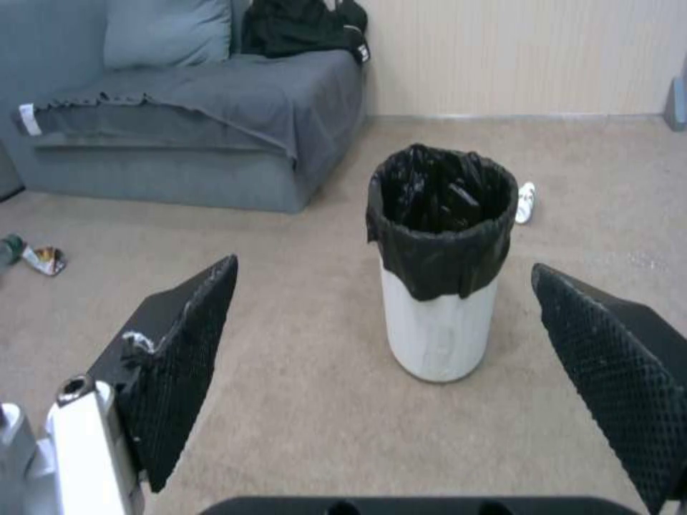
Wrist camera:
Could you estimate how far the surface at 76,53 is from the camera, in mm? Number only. 1541
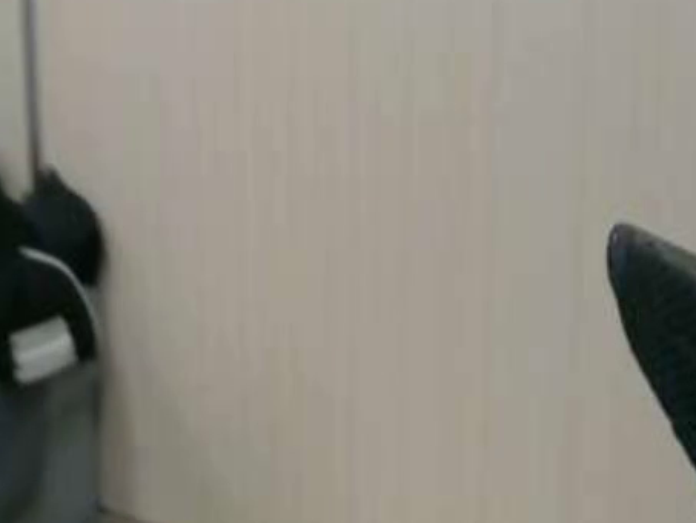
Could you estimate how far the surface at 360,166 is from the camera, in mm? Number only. 917
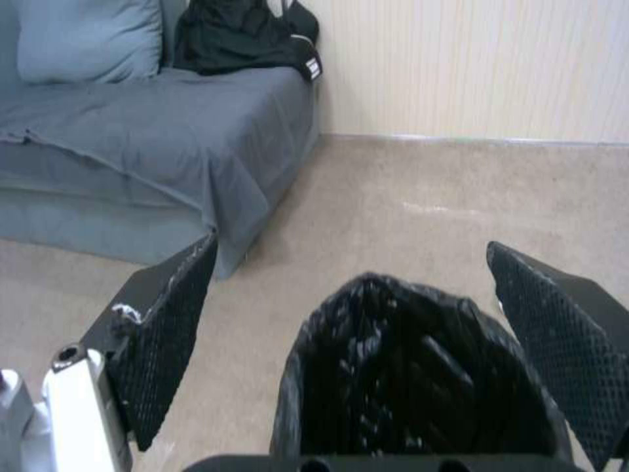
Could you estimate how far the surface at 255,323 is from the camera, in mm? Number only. 731
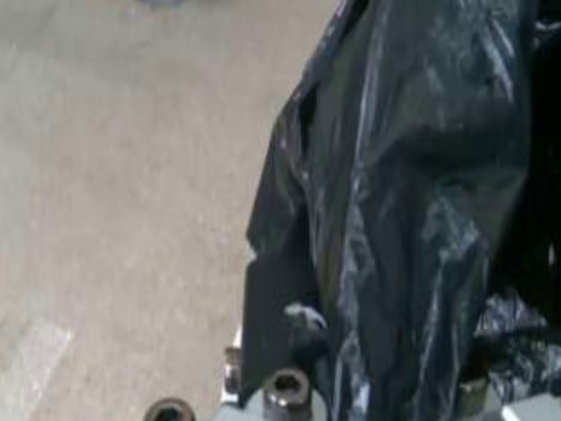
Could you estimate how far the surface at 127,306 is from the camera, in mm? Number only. 539
